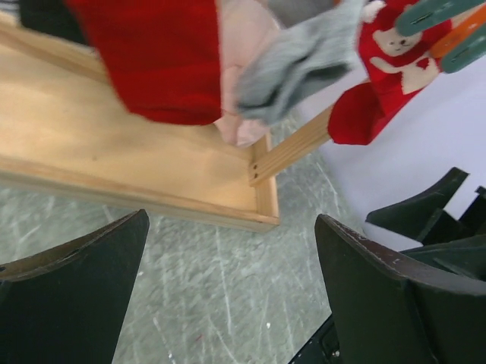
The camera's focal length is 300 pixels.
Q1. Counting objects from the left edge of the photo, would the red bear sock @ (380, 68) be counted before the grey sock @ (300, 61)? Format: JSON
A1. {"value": "no"}

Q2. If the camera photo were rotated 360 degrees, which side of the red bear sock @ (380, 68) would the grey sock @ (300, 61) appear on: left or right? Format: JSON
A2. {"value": "left"}

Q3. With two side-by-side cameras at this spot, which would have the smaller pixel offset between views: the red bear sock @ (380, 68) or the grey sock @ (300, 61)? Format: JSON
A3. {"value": "the red bear sock"}

